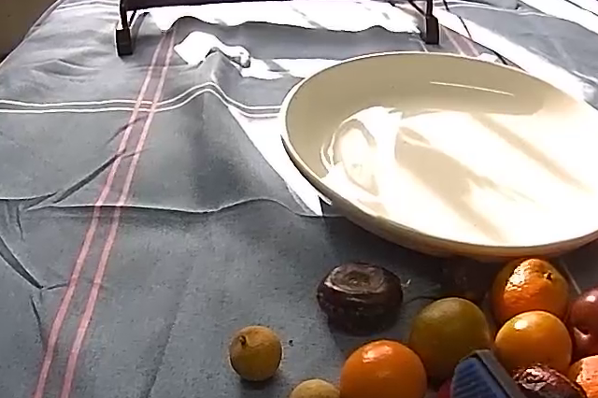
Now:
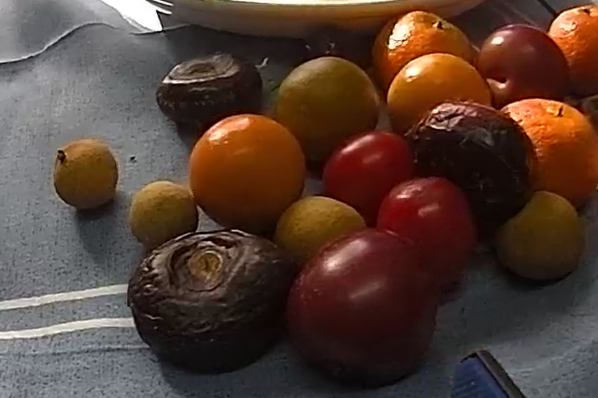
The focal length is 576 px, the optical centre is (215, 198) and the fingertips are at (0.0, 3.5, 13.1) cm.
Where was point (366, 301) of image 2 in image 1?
out of view
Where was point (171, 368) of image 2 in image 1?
out of view
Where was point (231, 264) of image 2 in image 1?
out of view
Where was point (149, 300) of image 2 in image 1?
out of view
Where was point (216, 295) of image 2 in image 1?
out of view
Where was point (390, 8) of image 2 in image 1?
[513, 253]
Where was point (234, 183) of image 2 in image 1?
[374, 397]
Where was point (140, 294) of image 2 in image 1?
out of view
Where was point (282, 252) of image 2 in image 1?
out of view
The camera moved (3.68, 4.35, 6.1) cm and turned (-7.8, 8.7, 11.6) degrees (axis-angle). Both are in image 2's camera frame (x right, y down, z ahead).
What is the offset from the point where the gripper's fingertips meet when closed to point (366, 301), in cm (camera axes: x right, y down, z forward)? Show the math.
In image 1: out of view, so can't triangulate
Depth ~ 12.8 cm
Right of the camera ~ 3.5 cm
Down from the camera ~ 2.4 cm
From the fingertips = (right, down, depth) - fingertips = (3.5, 2.4, 12.8) - (0.0, 3.5, 13.1) = (3.5, -1.1, -0.3) cm
Between the fingers? maybe
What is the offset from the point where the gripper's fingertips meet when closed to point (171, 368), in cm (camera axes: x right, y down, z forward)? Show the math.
In image 1: out of view, so can't triangulate
Depth ~ 15.6 cm
Right of the camera = (x - centre x) * depth / focal length = (171 - 215) * 15.6 / 576 = -1.2 cm
Down from the camera = (y - centre y) * depth / focal length = (368 - 198) * 15.6 / 576 = 4.6 cm
From the fingertips = (right, down, depth) - fingertips = (-1.2, 4.6, 15.6) - (0.0, 3.5, 13.1) = (-1.2, 1.1, 2.5) cm
Between the fingers? no
